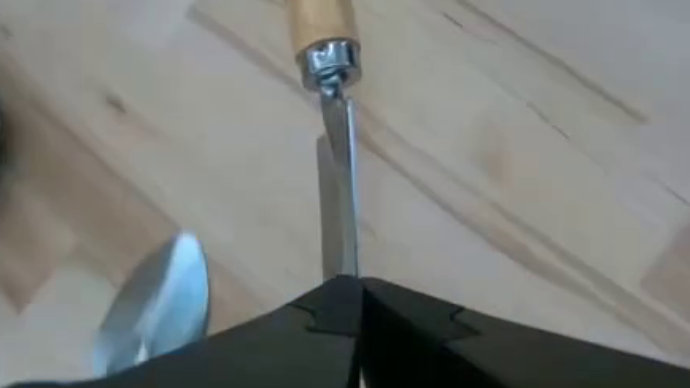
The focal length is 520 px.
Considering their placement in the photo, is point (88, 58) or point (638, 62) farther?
point (88, 58)

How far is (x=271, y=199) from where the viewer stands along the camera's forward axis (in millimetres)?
218

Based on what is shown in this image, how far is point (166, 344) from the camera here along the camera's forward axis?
212mm

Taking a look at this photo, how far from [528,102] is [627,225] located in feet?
0.191

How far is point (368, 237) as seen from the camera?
210 millimetres

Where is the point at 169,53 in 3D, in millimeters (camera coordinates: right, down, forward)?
(-81, -64, 234)

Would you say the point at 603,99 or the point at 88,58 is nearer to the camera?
the point at 603,99

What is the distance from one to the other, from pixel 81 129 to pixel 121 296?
0.081 metres

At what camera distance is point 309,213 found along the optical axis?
21.4 cm

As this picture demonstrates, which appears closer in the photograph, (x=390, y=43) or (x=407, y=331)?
(x=407, y=331)

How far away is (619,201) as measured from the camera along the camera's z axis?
0.200m

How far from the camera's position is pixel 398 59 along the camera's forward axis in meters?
0.219

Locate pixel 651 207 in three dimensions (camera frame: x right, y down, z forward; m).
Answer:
(0.112, 0.005, 0.198)

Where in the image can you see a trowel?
(334,161)

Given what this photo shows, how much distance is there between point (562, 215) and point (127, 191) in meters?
0.181

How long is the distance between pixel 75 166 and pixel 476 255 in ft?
0.595

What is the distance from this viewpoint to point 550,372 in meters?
0.058

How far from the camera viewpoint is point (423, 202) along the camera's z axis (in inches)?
8.23
